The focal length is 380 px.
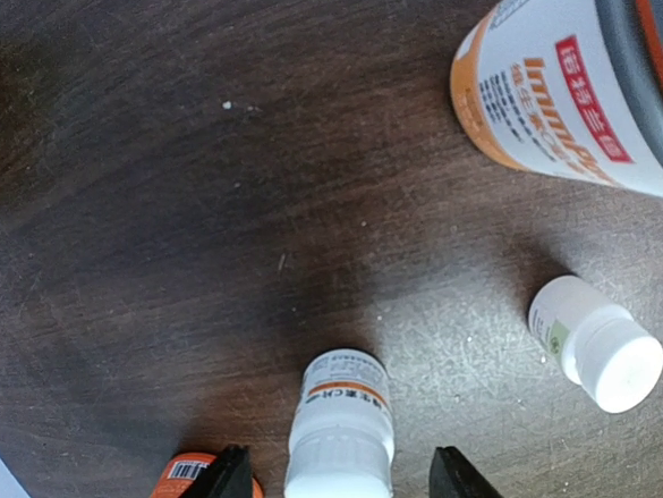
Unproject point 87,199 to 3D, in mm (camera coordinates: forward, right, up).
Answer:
(131, -97, 21)

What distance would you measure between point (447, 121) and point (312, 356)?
9.7 centimetres

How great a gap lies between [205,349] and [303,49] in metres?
0.117

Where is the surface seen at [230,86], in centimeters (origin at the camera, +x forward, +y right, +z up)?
(11.8, -3.4, 5.5)

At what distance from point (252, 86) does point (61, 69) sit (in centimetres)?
8.6

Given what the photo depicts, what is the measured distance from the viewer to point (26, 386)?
161 mm

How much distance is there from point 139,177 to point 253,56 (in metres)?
0.059

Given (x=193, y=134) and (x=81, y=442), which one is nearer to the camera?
(x=193, y=134)

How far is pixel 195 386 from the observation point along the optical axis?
14.8cm

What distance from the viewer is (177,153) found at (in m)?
0.125

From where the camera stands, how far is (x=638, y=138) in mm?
37

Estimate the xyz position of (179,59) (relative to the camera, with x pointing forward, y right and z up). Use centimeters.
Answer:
(11.6, -5.3, 6.7)

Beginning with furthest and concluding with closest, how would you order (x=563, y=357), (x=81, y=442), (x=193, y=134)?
(x=81, y=442) → (x=193, y=134) → (x=563, y=357)

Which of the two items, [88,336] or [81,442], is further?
[81,442]

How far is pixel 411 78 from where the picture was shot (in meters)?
0.113

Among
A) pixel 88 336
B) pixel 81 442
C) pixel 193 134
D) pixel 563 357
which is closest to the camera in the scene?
pixel 563 357

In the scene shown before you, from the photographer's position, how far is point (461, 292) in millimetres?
130

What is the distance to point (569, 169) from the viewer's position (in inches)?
2.67

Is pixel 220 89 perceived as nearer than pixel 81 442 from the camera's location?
Yes

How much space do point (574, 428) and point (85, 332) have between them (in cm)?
23.3

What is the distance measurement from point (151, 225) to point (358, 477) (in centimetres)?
11.0

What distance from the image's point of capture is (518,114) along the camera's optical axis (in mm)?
68

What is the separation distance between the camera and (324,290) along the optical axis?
5.25 inches
